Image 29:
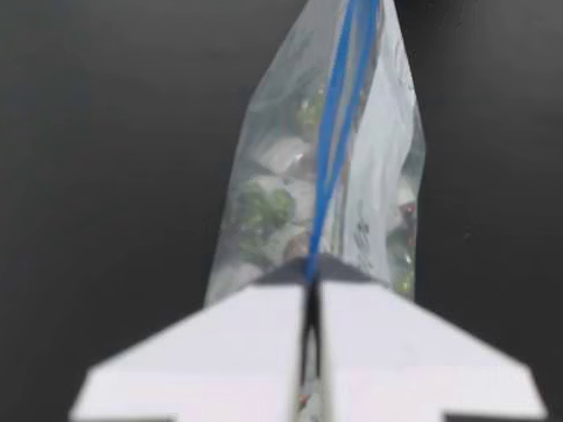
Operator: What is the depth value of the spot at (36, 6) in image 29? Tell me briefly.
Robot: The spot at (36, 6) in image 29 sits about 426 mm away.
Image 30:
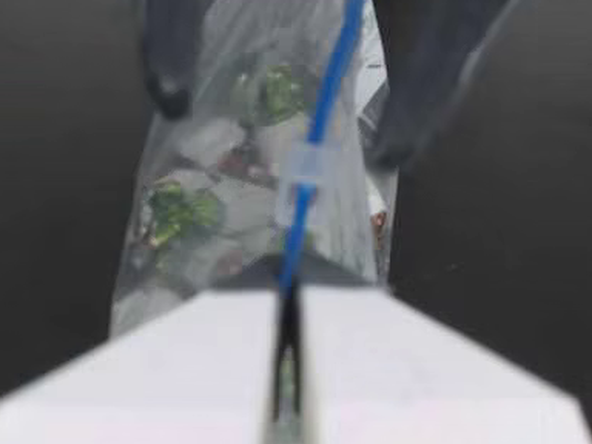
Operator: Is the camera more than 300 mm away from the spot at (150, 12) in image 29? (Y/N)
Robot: Y
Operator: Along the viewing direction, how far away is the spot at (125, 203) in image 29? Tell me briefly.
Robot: Estimated at 338 mm.
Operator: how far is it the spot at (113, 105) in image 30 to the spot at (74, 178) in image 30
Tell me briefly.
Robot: Roughly 37 mm in a straight line.
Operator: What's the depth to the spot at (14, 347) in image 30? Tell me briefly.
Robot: That's 296 mm.
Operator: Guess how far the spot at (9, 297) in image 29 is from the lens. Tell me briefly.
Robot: That's 305 mm.
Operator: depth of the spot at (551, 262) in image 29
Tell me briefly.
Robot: It's 332 mm away.
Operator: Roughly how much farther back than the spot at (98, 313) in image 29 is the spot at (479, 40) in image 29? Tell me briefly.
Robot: 129 mm behind.
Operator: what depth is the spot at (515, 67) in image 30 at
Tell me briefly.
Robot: Maybe 410 mm.
